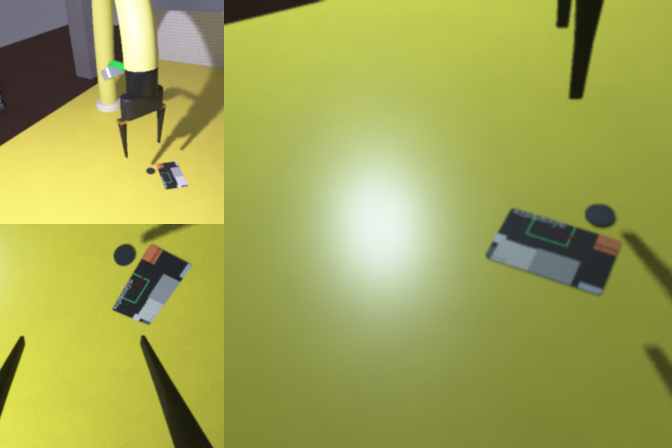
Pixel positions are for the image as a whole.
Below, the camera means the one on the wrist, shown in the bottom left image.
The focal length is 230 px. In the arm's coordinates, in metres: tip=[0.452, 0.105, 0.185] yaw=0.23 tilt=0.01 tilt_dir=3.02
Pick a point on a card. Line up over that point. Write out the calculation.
Card: at (151, 284)
Where the gripper would land: (83, 281)
Gap right in the image ≈ 0.076 m
Gap up in the image ≈ -0.003 m
Image right, in the arm's axes = (cos(yaw), sin(yaw)) = (cos(0.23), sin(0.23)) = (0.974, 0.228)
Image up, in the arm's axes = (-sin(yaw), cos(yaw)) = (-0.228, 0.974)
Move = gap right * image right + gap up * image up = 0.076 * (0.974, 0.228) + (-0.003) * (-0.228, 0.974) = (0.075, 0.014) m
New position = tip + move = (0.452, 0.105) + (0.075, 0.014) = (0.527, 0.119) m
Length of the move = sqrt(0.075^2 + 0.014^2) = 0.076 m
Lined up before moving (within 0.02 m)? 0.076 >= 0.02, so no
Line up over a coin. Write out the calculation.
Coin: at (124, 255)
Where the gripper would land: (83, 281)
Gap right in the image ≈ 0.043 m
Gap up in the image ≈ 0.030 m
Image right, in the arm's axes = (cos(yaw), sin(yaw)) = (cos(0.23), sin(0.23)) = (0.974, 0.228)
Image up, in the arm's axes = (-sin(yaw), cos(yaw)) = (-0.228, 0.974)
Move = gap right * image right + gap up * image up = 0.043 * (0.974, 0.228) + 0.030 * (-0.228, 0.974) = (0.035, 0.039) m
New position = tip + move = (0.452, 0.105) + (0.035, 0.039) = (0.487, 0.144) m
Length of the move = sqrt(0.035^2 + 0.039^2) = 0.052 m
Lined up before moving (within 0.02 m)? 0.052 >= 0.02, so no
